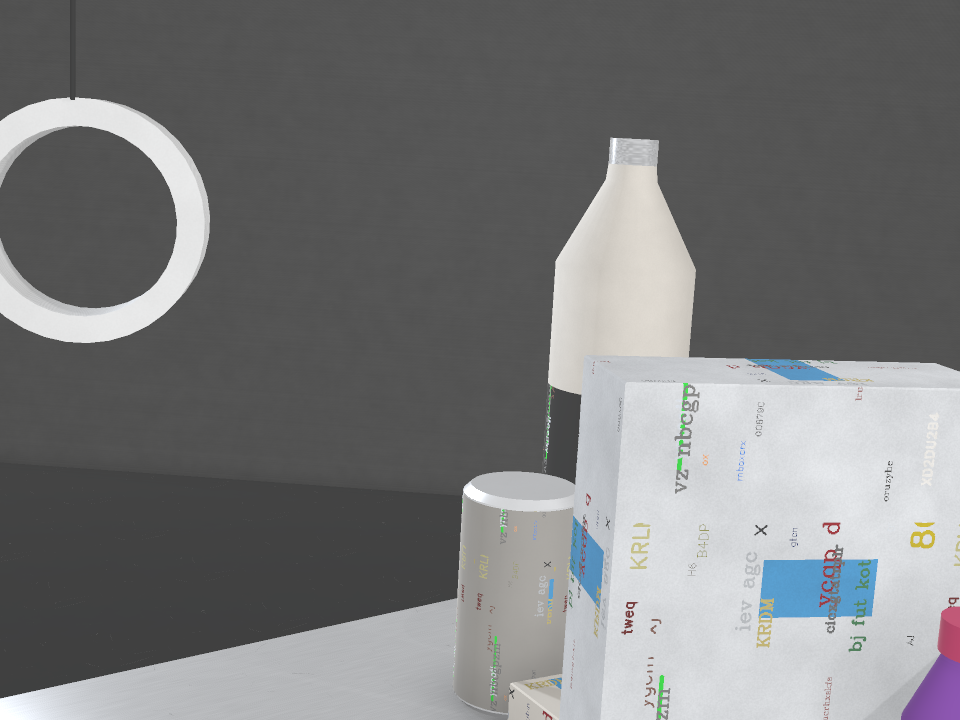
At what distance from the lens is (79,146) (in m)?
3.70

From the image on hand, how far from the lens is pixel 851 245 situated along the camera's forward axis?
358.6 centimetres

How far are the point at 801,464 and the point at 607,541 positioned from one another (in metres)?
0.08

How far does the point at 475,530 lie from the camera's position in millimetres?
692

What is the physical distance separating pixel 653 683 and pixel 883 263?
3.26 meters

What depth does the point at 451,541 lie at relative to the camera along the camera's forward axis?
3356 mm

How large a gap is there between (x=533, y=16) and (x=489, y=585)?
304.9cm

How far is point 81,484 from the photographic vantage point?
145.18 inches

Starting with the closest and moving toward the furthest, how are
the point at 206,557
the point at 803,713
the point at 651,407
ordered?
the point at 651,407 < the point at 803,713 < the point at 206,557

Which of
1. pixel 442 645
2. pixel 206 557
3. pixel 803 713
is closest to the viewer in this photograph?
pixel 803 713

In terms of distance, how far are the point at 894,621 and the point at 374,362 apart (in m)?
3.24

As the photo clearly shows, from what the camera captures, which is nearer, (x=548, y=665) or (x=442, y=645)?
(x=548, y=665)

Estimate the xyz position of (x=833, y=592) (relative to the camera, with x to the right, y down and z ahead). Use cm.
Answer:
(14.3, 9.4, 52.7)

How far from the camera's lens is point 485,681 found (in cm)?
69.8

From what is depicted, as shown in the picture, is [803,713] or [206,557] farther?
[206,557]

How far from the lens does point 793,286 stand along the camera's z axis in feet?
11.87

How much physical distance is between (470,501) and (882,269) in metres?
3.12

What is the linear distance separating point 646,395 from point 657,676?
0.12m

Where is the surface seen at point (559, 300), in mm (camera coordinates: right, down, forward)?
(49, -37, 809)

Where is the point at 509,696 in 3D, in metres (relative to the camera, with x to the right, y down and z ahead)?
(0.015, 0.176, 0.682)

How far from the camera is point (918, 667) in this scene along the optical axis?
0.54 m

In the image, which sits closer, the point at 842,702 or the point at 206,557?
the point at 842,702

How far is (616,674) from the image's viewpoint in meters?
0.52
